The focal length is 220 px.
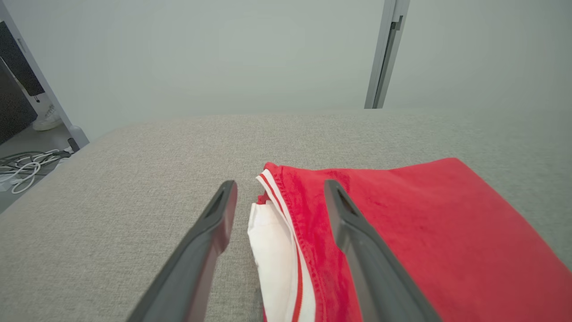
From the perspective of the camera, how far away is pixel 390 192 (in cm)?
18.3

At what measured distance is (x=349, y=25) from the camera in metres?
0.526

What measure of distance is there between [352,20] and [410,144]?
388 mm

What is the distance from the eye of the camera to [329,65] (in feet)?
1.906

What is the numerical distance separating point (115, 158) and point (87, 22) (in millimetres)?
421

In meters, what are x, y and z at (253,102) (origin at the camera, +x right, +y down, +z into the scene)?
(-0.087, -0.150, 0.633)

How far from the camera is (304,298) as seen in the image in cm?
12.7

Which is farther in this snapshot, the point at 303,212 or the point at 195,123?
the point at 195,123

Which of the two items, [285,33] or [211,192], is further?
[285,33]

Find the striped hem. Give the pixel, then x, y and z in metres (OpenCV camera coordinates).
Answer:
(286, 223), at (0.002, 0.051, 0.165)

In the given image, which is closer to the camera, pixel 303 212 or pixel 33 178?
pixel 303 212

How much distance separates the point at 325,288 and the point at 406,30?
613 mm

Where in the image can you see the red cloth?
(424, 232)

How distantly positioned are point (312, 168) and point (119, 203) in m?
0.209

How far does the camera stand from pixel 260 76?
1.935ft

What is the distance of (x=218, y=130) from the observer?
358mm

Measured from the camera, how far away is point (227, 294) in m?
0.154

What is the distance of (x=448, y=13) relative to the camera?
50.5cm

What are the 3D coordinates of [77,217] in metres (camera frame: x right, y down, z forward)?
(-0.210, 0.064, 0.219)
